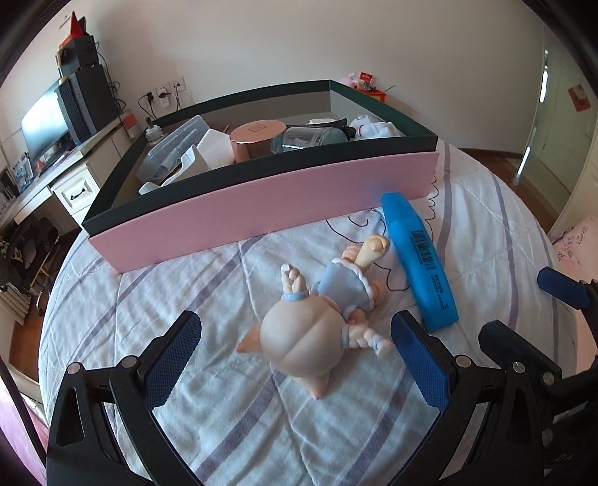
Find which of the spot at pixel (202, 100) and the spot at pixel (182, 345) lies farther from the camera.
The spot at pixel (202, 100).
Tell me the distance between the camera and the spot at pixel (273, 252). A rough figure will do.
About 0.15 meters.
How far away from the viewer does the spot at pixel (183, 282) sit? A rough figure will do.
About 0.14 meters.
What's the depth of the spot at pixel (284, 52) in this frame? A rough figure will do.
About 0.90 meters.
